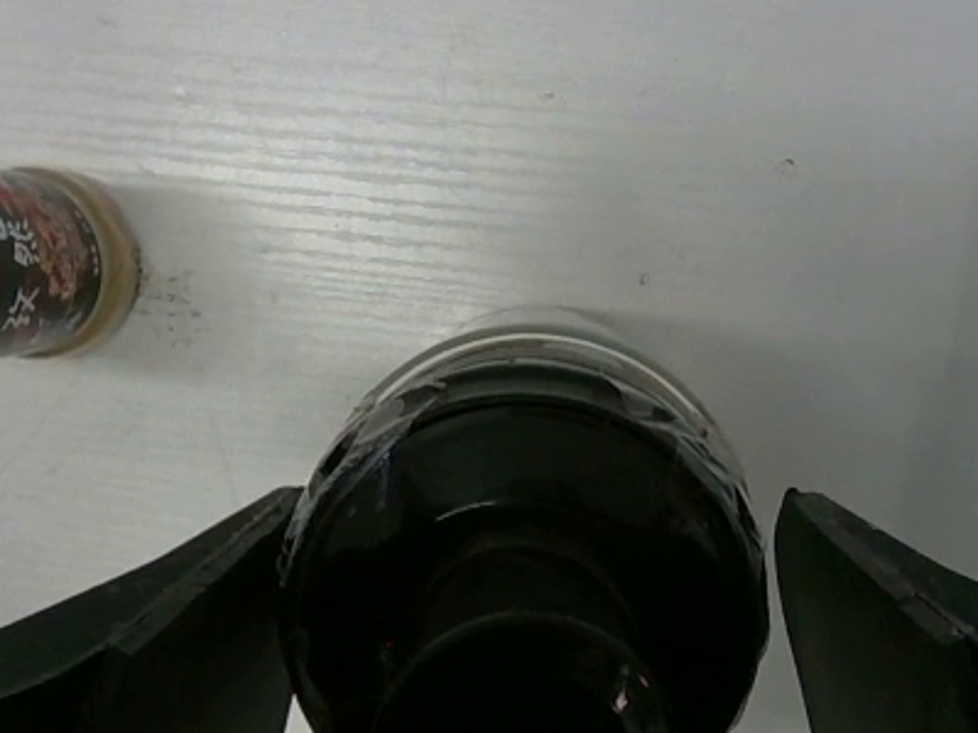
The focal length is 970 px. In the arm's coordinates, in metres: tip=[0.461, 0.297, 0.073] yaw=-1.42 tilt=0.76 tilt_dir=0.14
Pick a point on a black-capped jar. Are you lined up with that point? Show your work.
Black-capped jar: at (530, 638)
Spot straight below the gripper: (543, 511)
Gap right in the image ≈ -0.001 m
Gap up in the image ≈ 0.006 m (measured parallel to the ground, though from here the point appears below the landing spot)
Image right, in the arm's axes = (cos(yaw), sin(yaw)) = (cos(-1.42), sin(-1.42)) = (0.150, -0.989)
Image up, in the arm's axes = (-sin(yaw), cos(yaw)) = (0.989, 0.150)
Move = gap right × image right + gap up × image up = -0.001 × (0.150, -0.989) + 0.006 × (0.989, 0.150) = (0.006, 0.002) m
Goal = tip + move = (0.461, 0.297) + (0.006, 0.002) = (0.467, 0.299) m
Distance to move = √(0.006² + 0.002²) = 0.006 m
Lined up (within 0.02 m)? 0.006 < 0.02, so yes
